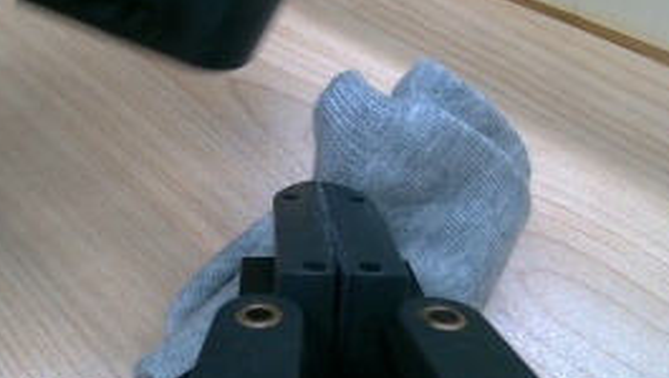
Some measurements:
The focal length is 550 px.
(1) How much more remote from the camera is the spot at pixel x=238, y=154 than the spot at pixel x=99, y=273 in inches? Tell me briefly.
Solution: Estimated 0.8 inches.
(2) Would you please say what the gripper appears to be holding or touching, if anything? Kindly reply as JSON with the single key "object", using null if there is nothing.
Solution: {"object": "grey sock"}
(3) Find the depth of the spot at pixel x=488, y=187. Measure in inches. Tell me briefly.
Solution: 4.0 inches from the camera.
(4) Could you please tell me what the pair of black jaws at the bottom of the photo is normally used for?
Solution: They are normally used for gripping and picking up objects.
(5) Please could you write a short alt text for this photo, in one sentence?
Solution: A black robotic gripper with its jaws closed at a crumpled grey sock on a light wood-grain surface.
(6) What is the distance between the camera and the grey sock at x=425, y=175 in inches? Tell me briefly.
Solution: Around 3.8 inches.
